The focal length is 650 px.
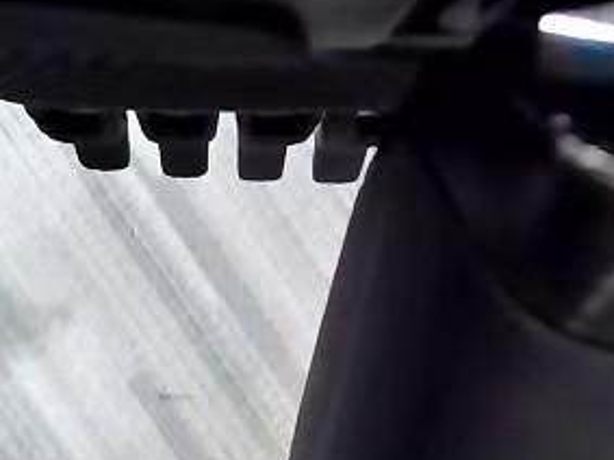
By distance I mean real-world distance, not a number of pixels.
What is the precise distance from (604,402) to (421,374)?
15 millimetres

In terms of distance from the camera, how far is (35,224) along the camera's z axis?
542 millimetres

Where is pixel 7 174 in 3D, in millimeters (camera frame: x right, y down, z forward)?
(-261, -49, 536)

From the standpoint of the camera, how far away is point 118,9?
0.051 meters

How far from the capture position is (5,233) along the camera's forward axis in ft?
1.736

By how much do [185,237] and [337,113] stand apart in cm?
54.2

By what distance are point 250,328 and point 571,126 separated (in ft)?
1.909

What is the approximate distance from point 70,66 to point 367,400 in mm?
46

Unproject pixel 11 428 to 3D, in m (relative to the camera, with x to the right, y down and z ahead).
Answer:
(-0.248, 0.166, 0.514)

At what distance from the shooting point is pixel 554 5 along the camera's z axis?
5.3 centimetres

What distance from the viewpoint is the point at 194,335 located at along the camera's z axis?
0.594m

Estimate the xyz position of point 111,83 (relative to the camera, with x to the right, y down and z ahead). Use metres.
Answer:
(-0.020, -0.015, 0.064)

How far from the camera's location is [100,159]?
0.121 metres

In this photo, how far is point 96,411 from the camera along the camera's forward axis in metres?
0.545

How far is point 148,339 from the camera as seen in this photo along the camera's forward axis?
22.59 inches

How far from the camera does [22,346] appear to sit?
525mm
